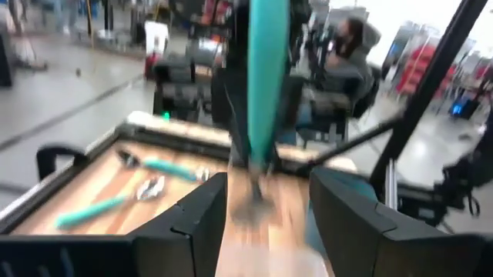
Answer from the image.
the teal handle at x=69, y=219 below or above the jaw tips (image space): Below
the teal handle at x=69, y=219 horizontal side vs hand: Left
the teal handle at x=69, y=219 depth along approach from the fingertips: 0.242 m
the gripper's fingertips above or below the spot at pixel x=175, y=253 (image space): Above
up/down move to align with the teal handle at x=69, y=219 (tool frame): Down: 0.208 m
